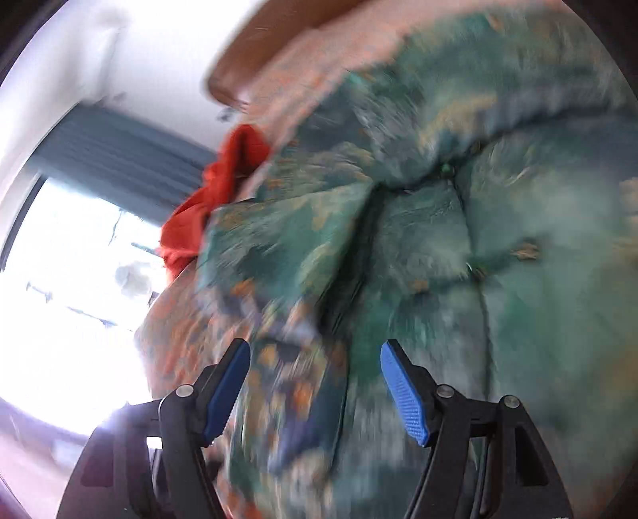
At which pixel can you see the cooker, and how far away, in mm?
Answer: No cooker in this image
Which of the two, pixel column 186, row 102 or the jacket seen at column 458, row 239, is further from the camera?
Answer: Pixel column 186, row 102
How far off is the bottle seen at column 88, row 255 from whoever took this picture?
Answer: Not in frame
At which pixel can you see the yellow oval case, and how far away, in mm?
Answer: No yellow oval case visible
